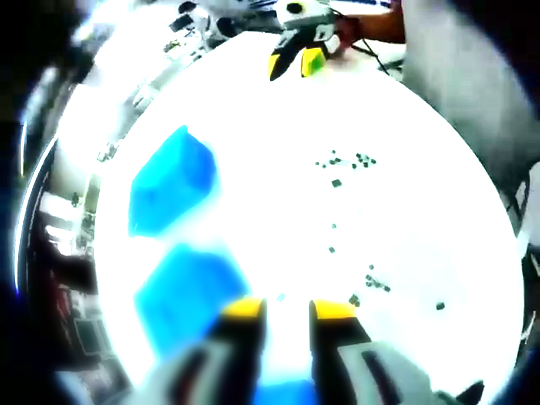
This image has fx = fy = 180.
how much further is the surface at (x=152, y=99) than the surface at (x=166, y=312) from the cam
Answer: 37.0 in
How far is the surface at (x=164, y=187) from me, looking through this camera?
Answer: 10.8 in
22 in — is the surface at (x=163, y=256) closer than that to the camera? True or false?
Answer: True
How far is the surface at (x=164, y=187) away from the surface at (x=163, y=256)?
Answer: 5.0 in
